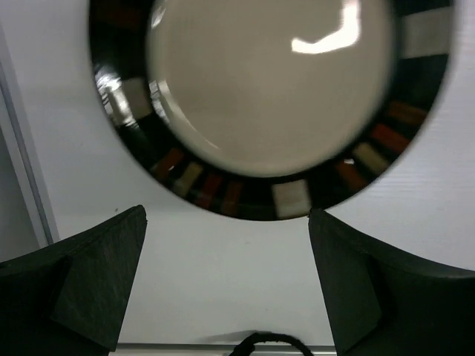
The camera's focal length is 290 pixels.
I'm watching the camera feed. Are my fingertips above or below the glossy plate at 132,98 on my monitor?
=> The fingertips appear below the glossy plate at 132,98 in the photo.
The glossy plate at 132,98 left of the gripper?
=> yep
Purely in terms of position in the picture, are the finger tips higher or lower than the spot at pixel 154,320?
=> The finger tips are higher in the picture.
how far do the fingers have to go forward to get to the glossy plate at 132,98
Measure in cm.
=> Looks like 8.7 cm.
